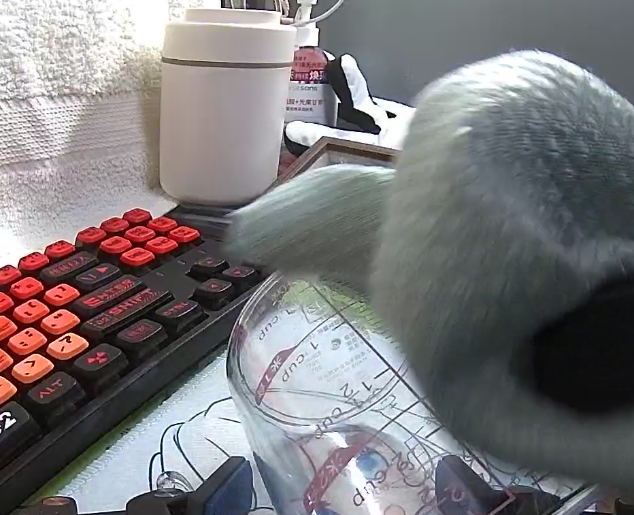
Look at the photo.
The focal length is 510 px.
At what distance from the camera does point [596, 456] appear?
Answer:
6.0 cm, roughly.
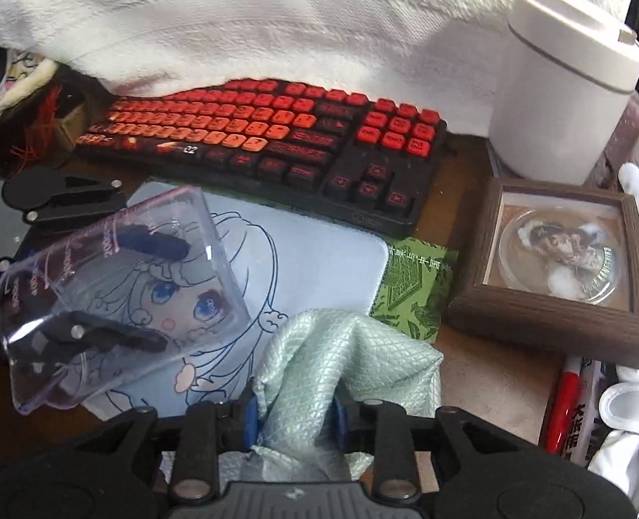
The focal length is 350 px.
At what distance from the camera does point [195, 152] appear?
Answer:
23.2 cm, roughly.
